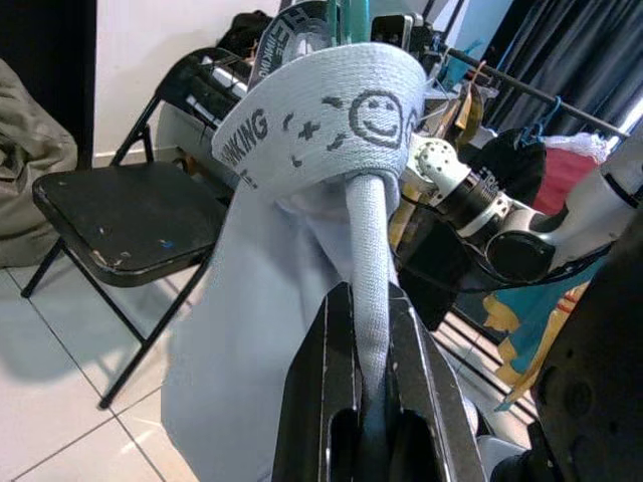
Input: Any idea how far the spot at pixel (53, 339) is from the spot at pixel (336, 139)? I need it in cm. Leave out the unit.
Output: 113.0
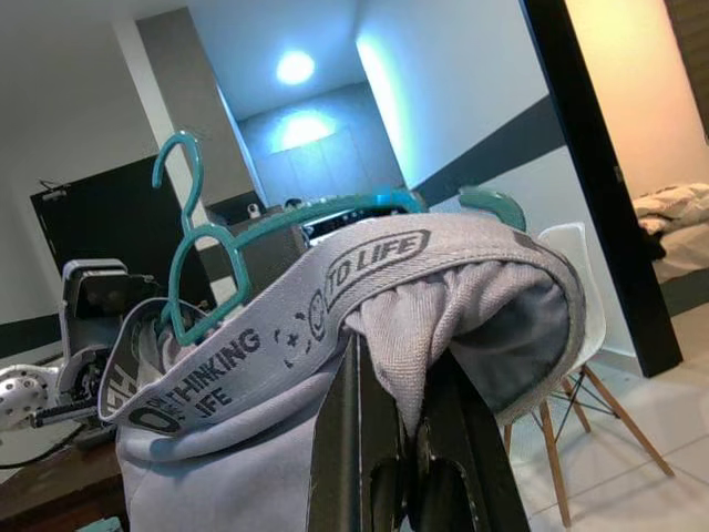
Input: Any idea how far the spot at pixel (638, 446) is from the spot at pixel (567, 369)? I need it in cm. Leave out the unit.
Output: 134.7
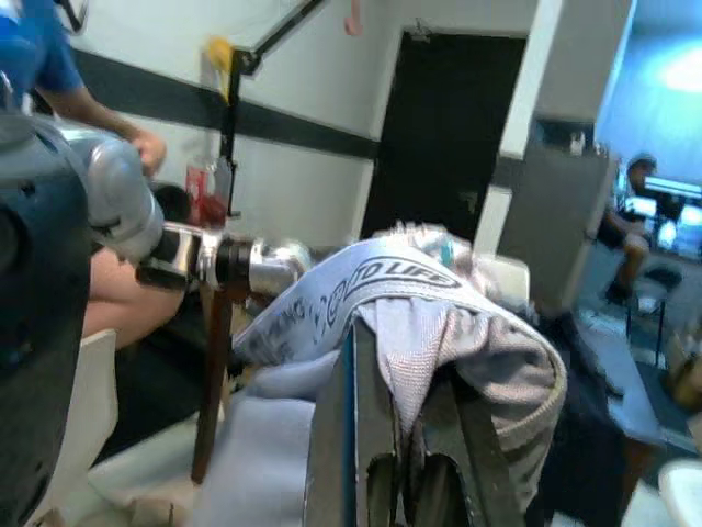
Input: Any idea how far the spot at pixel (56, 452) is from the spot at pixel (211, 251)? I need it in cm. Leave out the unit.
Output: 22.2
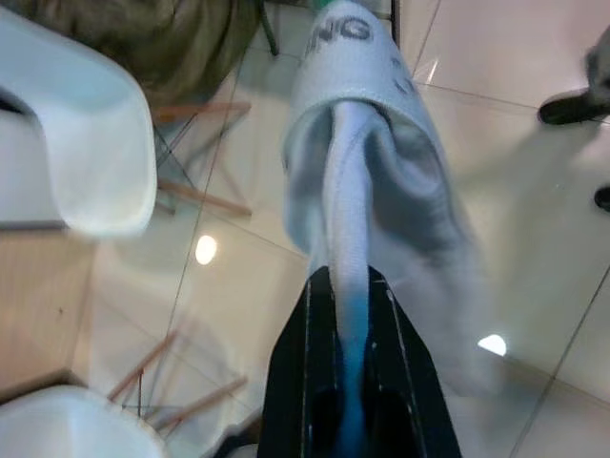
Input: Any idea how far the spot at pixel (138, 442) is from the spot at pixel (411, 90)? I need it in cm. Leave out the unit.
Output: 108.1
